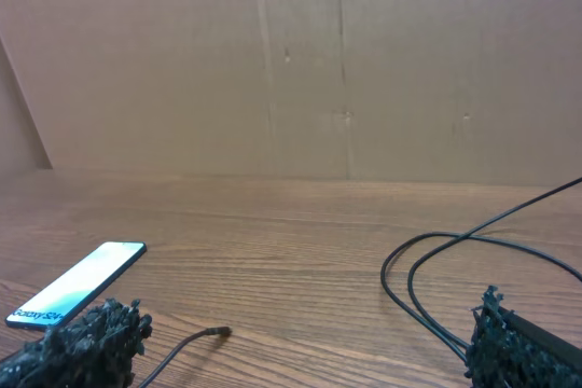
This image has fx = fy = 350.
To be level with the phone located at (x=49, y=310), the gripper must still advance twenty-three centimetres.
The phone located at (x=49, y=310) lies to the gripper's left.
